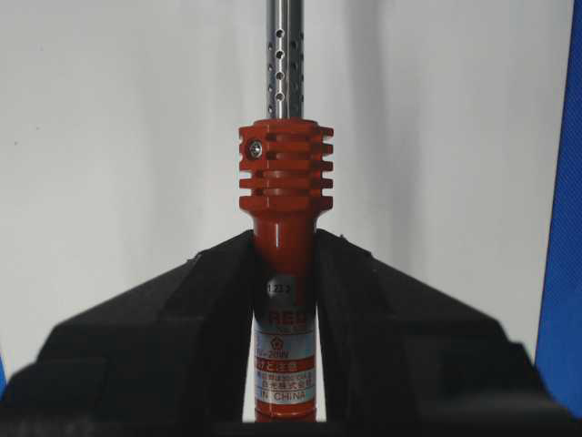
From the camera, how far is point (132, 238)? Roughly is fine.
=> around 9 in
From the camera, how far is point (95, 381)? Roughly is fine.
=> around 3 in
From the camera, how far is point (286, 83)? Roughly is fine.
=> around 6 in
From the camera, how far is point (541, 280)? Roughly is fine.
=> around 10 in
